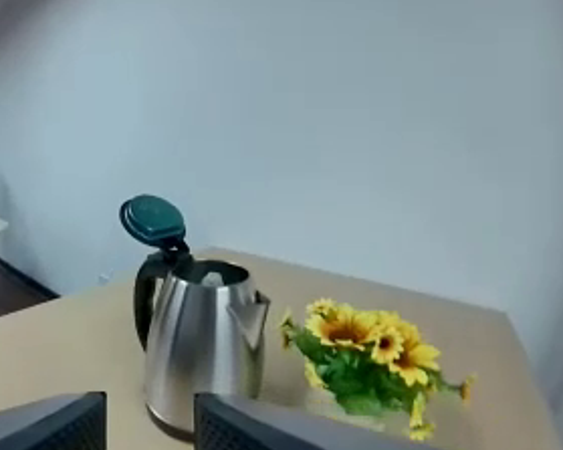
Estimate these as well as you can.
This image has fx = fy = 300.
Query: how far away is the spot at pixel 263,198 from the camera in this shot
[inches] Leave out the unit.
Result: 44.1
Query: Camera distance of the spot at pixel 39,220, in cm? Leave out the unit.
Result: 185.4
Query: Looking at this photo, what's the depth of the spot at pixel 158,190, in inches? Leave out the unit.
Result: 51.5
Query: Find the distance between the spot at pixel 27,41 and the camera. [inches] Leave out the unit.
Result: 63.9
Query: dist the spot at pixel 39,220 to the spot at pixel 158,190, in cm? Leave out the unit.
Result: 141.2
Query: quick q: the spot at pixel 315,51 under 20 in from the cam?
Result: No
